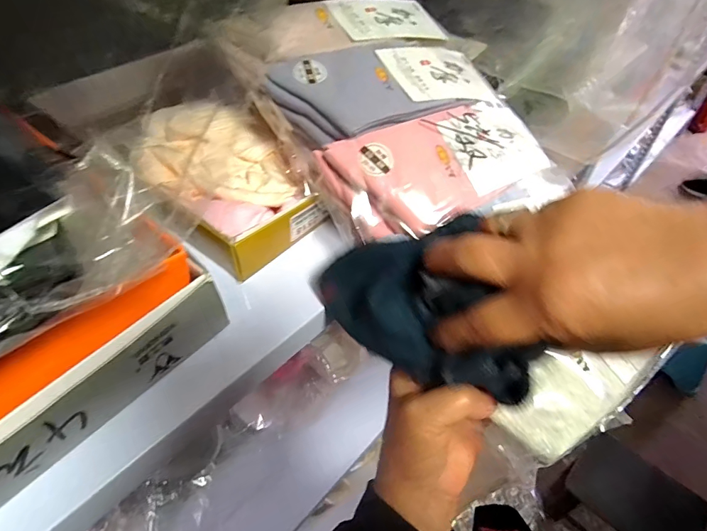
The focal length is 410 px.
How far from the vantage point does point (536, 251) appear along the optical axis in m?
0.187

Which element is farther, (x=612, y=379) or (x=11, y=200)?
(x=612, y=379)

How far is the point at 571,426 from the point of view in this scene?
24.2 cm

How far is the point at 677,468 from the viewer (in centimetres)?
137.0

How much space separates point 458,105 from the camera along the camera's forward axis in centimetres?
32.9

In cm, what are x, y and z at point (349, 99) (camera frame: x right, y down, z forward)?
(-0.3, -12.1, 29.6)

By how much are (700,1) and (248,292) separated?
76.85 inches

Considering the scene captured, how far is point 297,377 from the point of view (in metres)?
0.673

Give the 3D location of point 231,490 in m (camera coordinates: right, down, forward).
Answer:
(-0.167, 0.305, 0.560)

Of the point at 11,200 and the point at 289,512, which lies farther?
the point at 289,512

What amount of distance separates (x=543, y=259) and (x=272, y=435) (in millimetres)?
557

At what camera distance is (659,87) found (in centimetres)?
163.5

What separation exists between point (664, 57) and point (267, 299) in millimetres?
1941

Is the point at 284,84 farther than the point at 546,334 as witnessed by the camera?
Yes

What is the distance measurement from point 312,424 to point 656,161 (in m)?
2.532

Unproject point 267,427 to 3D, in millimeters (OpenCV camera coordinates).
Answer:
(-132, 245, 625)

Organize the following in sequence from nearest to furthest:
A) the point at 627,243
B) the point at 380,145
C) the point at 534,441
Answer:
the point at 627,243 → the point at 534,441 → the point at 380,145

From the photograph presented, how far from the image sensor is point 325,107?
29.0cm

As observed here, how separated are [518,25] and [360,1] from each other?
179 mm

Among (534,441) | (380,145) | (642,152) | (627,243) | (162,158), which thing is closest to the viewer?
(627,243)

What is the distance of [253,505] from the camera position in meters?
0.585

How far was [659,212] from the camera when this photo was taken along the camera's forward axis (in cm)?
17.8

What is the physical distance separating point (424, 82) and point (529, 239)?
19.1 cm
